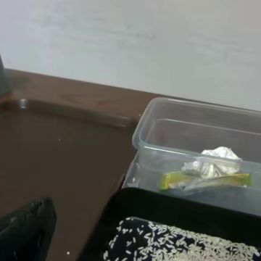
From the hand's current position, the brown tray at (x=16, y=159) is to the left.
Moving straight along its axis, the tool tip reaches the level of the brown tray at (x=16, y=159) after 22.4 centimeters.
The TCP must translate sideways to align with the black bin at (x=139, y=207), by 3.1 centimeters to the left.
